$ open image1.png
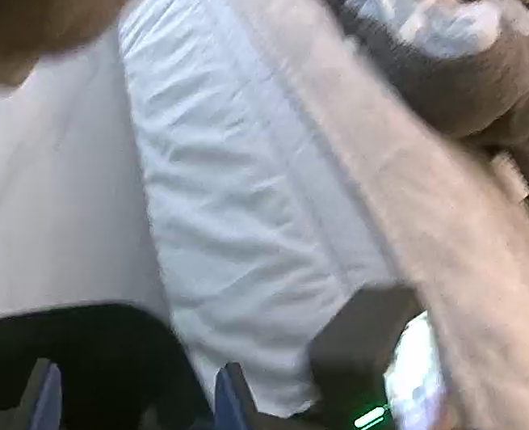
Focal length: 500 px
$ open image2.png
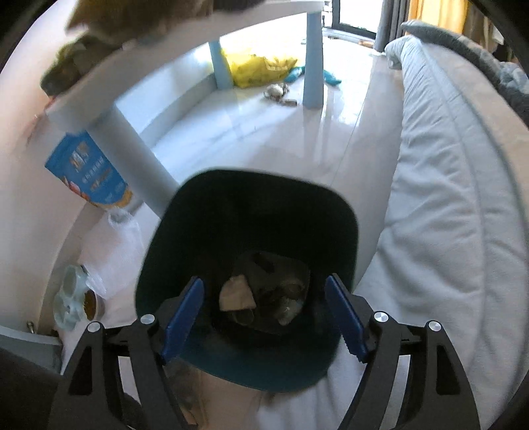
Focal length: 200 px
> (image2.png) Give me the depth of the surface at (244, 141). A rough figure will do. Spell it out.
Sixty-five centimetres.
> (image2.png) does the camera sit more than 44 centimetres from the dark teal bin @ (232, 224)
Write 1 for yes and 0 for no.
0
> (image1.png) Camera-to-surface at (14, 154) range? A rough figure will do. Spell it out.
Seventy centimetres.
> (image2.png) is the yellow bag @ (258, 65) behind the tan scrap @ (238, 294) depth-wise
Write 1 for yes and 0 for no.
1
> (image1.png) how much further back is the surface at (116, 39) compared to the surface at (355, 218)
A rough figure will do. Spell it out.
Sixty-nine centimetres.
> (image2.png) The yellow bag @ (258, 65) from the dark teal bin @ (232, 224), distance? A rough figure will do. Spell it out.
Eighty centimetres.
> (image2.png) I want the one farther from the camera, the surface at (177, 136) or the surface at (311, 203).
The surface at (177, 136).
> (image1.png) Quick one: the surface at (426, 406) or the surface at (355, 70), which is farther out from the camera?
The surface at (355, 70).
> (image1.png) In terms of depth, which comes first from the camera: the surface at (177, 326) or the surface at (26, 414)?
The surface at (26, 414).
